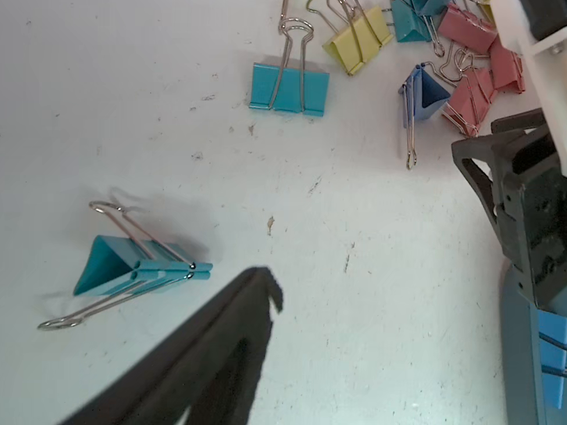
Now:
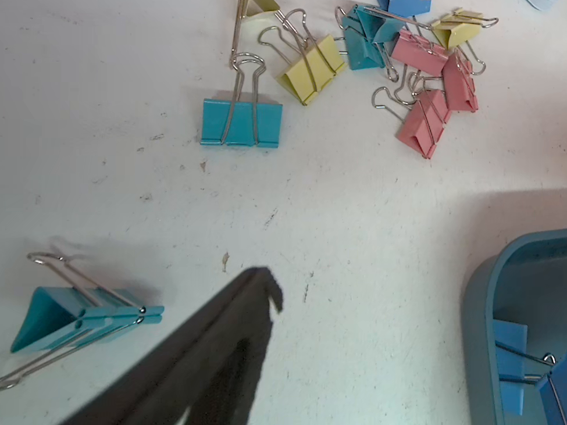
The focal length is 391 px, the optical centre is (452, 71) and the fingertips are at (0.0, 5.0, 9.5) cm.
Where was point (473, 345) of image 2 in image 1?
[512, 334]
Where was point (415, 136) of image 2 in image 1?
[459, 115]
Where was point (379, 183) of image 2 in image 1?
[421, 159]
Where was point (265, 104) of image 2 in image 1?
[312, 72]
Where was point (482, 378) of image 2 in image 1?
[523, 370]
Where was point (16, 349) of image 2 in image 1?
[79, 292]
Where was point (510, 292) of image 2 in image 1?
[552, 282]
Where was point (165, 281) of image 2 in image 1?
[213, 239]
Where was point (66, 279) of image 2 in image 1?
[123, 230]
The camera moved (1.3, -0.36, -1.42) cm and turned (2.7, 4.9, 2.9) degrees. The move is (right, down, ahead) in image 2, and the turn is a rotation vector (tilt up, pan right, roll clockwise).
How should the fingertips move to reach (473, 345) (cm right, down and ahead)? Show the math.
Match in image 1: (512, 334)
Lens distortion: small
Without the rotation = (512, 334) rotated by (-2.7, -4.9, -2.9) degrees = (494, 356)
Disparity in x = 494 - 473 = 21 px
Pixels from centre = 494 - 452 = 42 px
Depth = (focal length * move right - pixels from centre * move ahead) / disparity = (391 * 1.3 - 42 * (-1.42)) / 21 = (508.3 - (-59.64)) / 21 = 567.94 / 21 = 27.0 cm
Right of the camera ~ 1.4 cm
Down from the camera ~ 17.8 cm
Offset = (right, down, depth) - fingertips = (1.4, 17.8, 27.0) - (0.0, 5.0, 9.5) = (1.4, 12.8, 17.5) cm
Is that point where the fingertips would close? no
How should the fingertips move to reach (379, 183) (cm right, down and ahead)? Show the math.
Match in image 1: (421, 159)
Lens distortion: small
Without the rotation = (421, 159) rotated by (-2.7, -4.9, -2.9) degrees = (392, 182)
Disparity in x = 392 - 379 = 13 px
Pixels from centre = 392 - 452 = -60 px
Depth = (focal length * move right - pixels from centre * move ahead) / disparity = (391 * 1.3 - (-60) * (-1.42)) / 13 = (508.3 - 85.2) / 13 = 423.1 / 13 = 32.5 cm
Right of the camera ~ -6.1 cm
Down from the camera ~ 8.7 cm
Offset = (right, down, depth) - fingertips = (-6.1, 8.7, 32.5) - (0.0, 5.0, 9.5) = (-6.1, 3.7, 23.0) cm
Is that point where the fingertips would close? no
